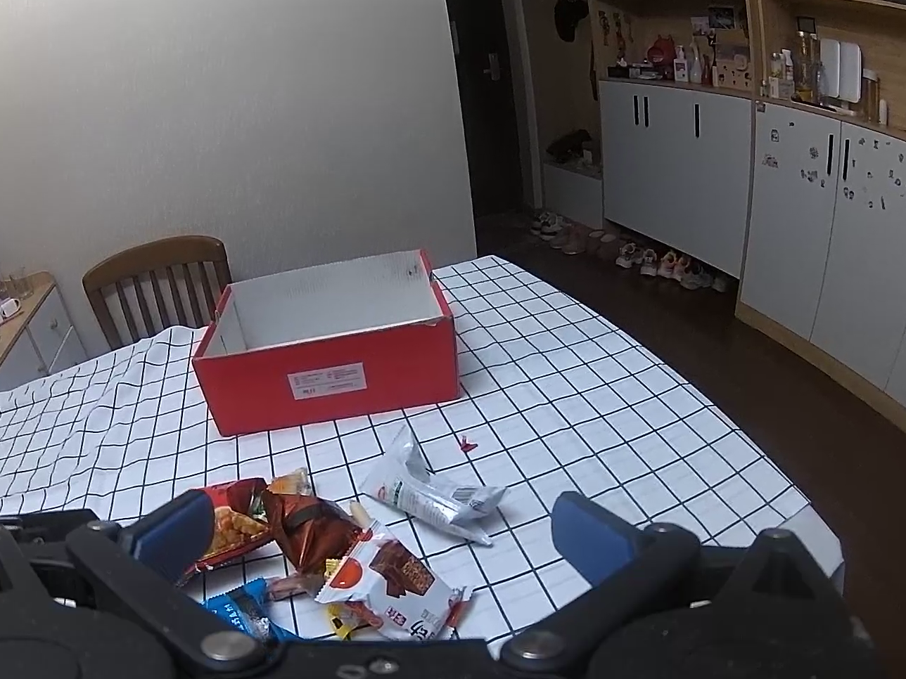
Prompt: Tell me the width of the red box located at (359,336) in the real world.
Response: 27.3 cm

Prompt: Please give distance of the red box located at (359,336) from the white packet located at (402,482).
Response: 15.9 cm

Prompt: Find the distance between the red box located at (359,336) and the camera.
Response: 52.1 cm

